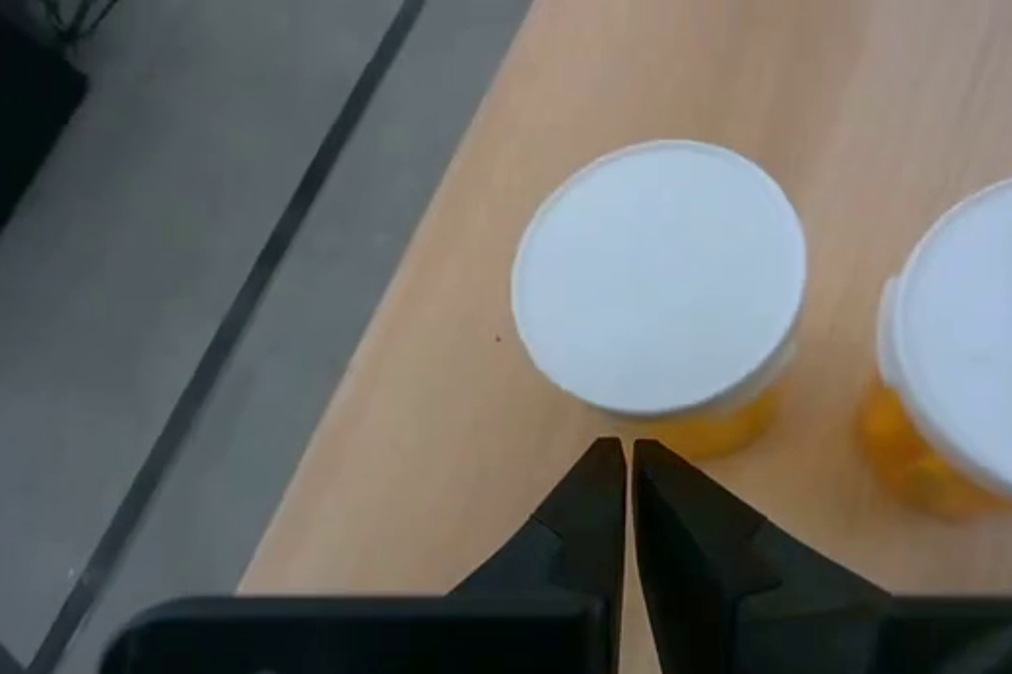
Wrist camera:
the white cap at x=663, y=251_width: 1.7 inches.
